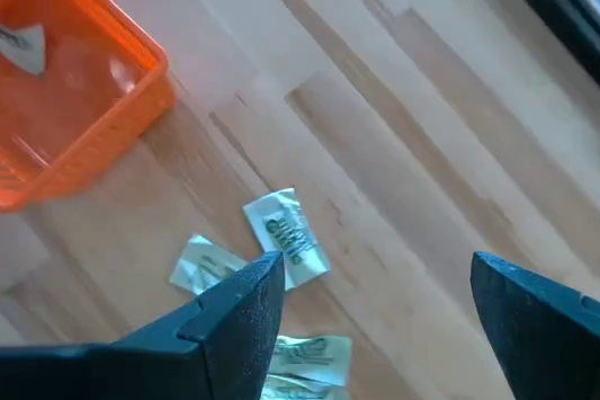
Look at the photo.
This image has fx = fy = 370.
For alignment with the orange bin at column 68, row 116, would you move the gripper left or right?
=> Left.
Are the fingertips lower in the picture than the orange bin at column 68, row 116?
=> Yes.
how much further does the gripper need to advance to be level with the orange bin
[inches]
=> 5.6 in.
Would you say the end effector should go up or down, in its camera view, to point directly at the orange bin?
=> Up.
